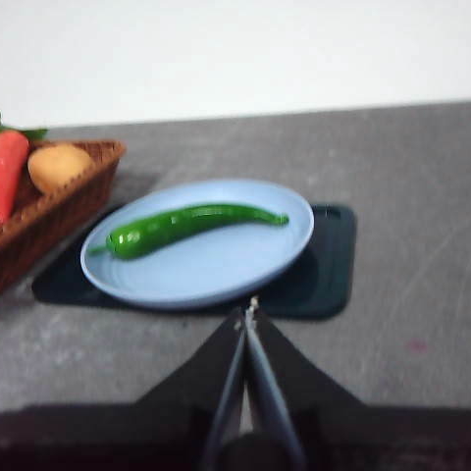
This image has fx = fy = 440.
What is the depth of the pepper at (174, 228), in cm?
39.5
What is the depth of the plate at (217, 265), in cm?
35.8
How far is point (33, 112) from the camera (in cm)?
86.1
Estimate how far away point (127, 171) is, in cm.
61.6
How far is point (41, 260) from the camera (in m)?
0.428
